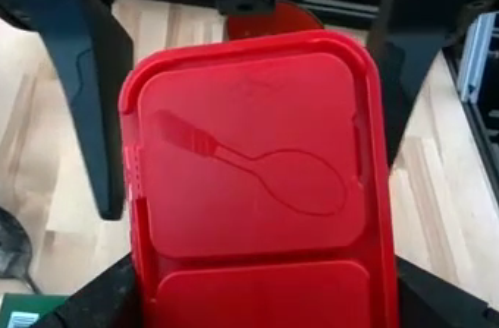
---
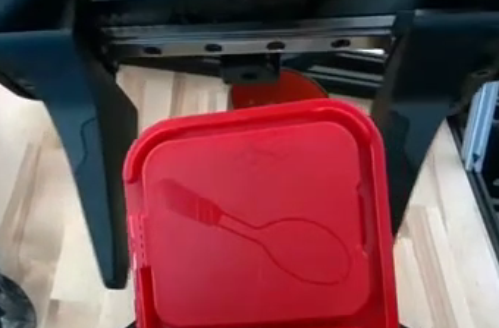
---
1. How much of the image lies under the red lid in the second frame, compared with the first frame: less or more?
Less
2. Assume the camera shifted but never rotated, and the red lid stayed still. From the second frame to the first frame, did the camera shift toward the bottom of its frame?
Yes
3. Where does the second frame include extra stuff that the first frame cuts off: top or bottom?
Top
